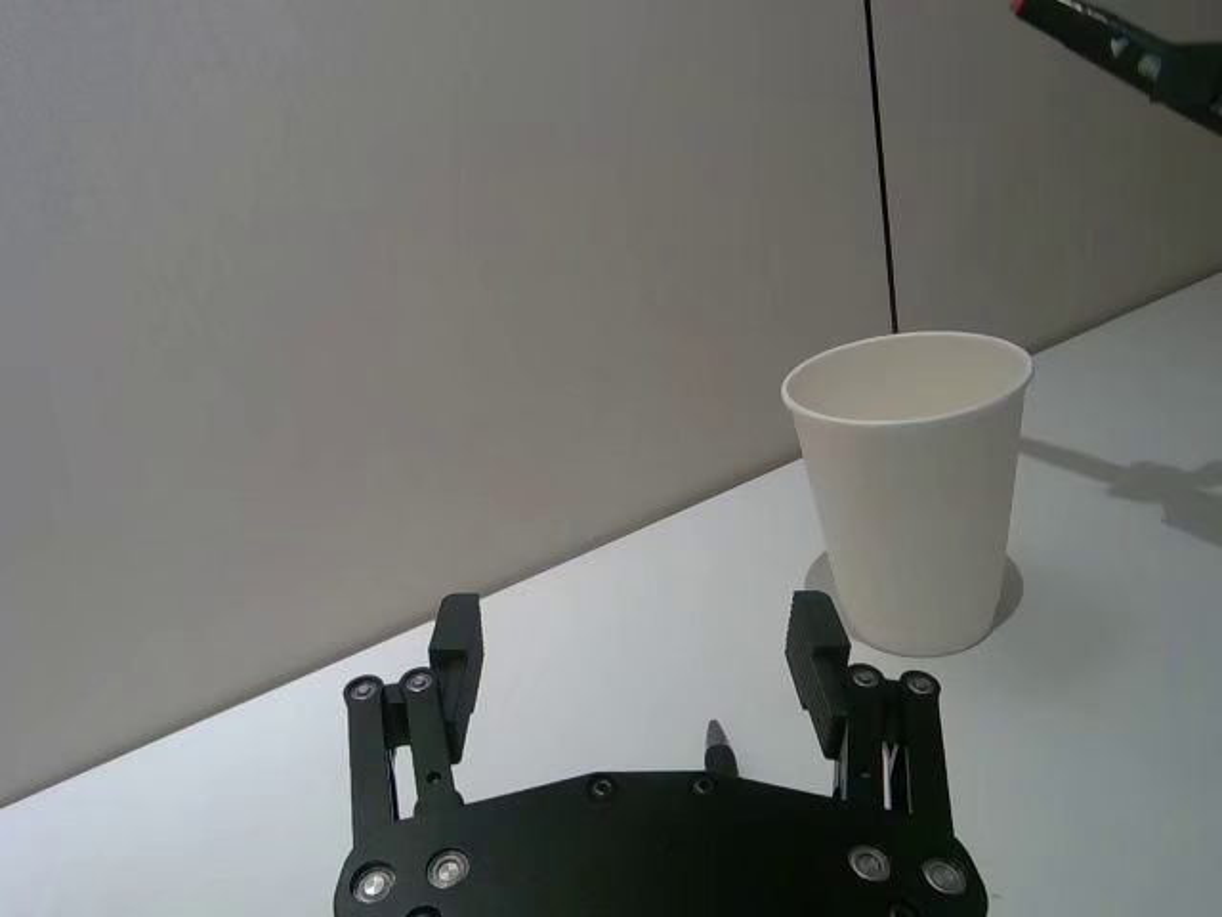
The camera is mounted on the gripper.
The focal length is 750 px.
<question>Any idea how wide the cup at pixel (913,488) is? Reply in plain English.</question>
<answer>The cup at pixel (913,488): about 75 millimeters.</answer>
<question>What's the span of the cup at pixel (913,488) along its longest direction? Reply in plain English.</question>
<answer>around 132 millimeters</answer>
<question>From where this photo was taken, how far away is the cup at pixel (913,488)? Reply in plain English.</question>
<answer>Roughly 259 millimeters from the viewpoint.</answer>
